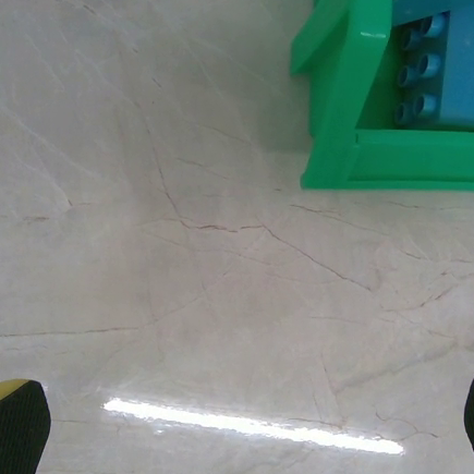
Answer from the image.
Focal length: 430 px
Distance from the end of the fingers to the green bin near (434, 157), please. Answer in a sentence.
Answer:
Measured from the fingertips, the green bin near (434, 157) is 114 millimetres away.
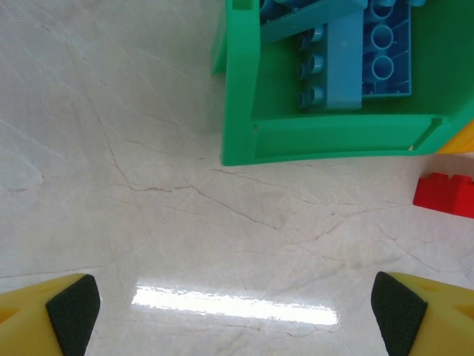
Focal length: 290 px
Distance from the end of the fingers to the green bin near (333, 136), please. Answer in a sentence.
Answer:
Measured from the fingertips, the green bin near (333, 136) is 89 millimetres away.
